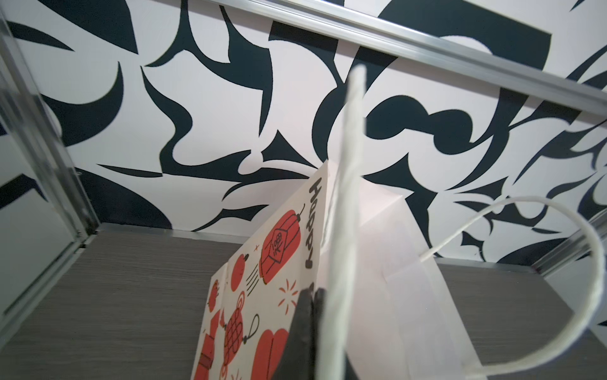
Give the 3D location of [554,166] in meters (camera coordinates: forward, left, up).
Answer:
(0.455, -0.525, 0.031)

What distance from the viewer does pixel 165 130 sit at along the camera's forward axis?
347mm

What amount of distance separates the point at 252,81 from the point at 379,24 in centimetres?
18.5

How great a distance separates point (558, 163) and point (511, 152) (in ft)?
0.420

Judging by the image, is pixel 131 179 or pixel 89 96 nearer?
pixel 89 96

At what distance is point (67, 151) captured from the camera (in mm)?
354

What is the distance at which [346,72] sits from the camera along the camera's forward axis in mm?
321

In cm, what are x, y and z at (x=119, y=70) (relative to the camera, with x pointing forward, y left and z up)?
(29.4, 26.7, 14.4)

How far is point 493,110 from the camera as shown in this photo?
1.223ft

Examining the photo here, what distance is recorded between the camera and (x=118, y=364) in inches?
11.01

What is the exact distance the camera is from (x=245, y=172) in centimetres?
40.5

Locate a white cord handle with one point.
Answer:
[348, 165]

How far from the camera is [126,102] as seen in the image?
318mm

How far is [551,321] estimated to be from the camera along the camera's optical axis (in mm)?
502

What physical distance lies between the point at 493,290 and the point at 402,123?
488 mm

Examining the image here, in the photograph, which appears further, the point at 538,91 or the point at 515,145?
the point at 515,145

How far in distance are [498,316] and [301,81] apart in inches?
24.88

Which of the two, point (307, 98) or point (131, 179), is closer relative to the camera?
point (307, 98)
